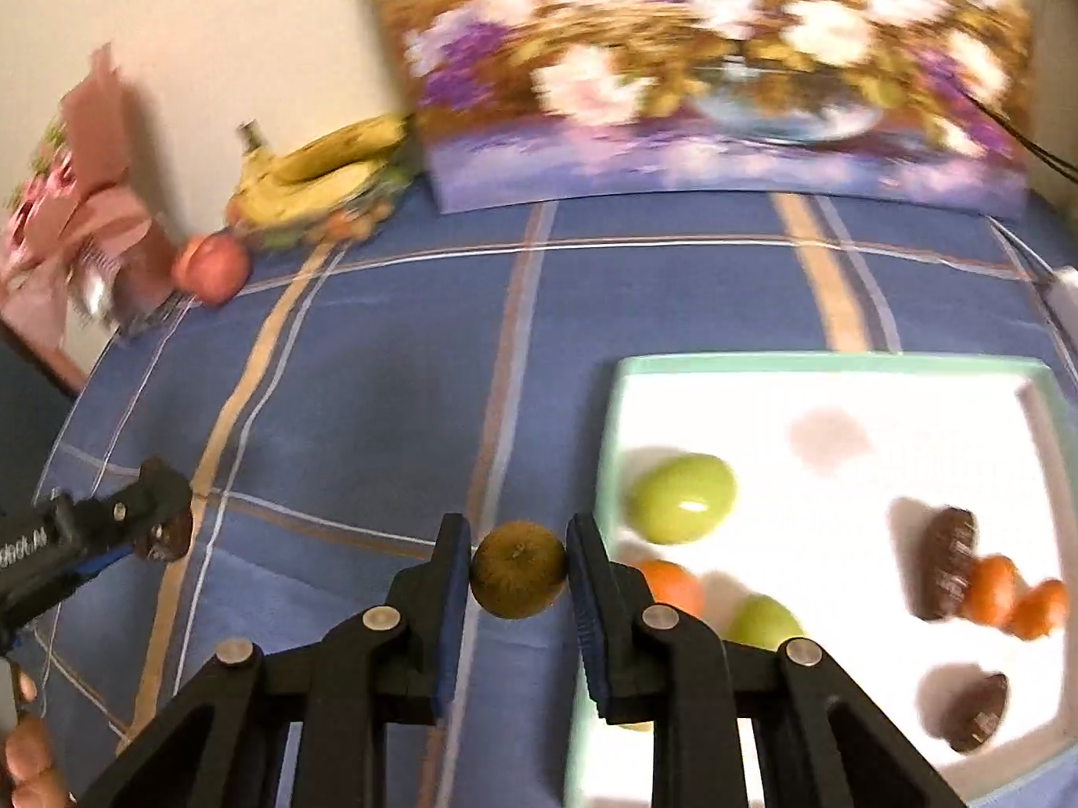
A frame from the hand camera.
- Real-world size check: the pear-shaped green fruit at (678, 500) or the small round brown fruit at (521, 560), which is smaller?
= small round brown fruit
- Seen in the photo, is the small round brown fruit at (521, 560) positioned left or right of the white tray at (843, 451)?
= left
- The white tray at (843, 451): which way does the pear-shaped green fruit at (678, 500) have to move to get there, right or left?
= right
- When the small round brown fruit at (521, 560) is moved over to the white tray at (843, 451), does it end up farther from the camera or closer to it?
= farther
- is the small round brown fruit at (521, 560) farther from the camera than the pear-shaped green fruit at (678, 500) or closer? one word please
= closer
